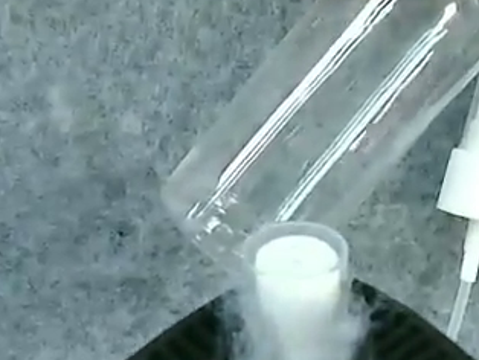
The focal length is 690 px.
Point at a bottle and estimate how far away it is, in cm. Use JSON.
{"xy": [395, 37], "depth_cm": 18.7}
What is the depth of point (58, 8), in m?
0.198
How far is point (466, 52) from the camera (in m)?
0.186
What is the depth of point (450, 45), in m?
0.186
